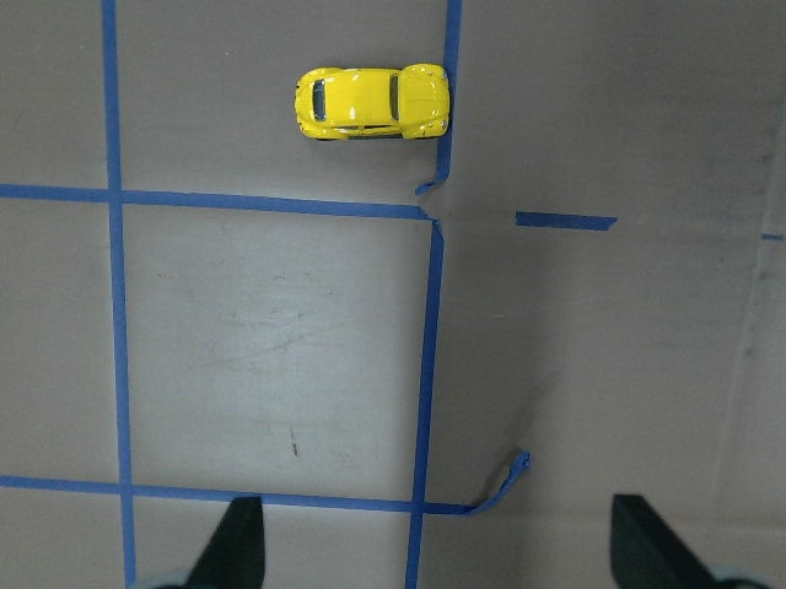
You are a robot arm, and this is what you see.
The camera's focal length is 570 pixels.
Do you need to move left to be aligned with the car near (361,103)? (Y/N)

Y

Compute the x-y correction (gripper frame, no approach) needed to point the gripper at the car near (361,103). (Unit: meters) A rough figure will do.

left: 0.04 m / up: 0.16 m

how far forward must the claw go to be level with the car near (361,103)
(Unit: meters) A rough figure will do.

~0.23 m

